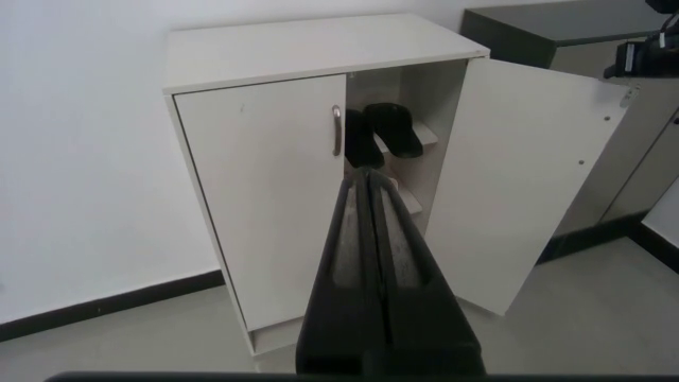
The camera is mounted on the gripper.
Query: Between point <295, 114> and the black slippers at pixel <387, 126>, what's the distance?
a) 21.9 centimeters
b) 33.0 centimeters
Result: b)
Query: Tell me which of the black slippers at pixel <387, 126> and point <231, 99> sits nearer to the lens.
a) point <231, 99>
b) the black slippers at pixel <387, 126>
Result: a)
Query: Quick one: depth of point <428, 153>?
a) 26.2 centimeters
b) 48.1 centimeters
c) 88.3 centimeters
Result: c)
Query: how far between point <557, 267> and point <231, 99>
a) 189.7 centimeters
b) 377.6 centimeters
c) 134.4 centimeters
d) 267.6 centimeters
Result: c)
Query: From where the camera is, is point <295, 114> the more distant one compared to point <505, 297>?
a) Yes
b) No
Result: b)
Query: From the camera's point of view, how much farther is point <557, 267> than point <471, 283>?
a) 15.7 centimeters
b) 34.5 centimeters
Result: b)
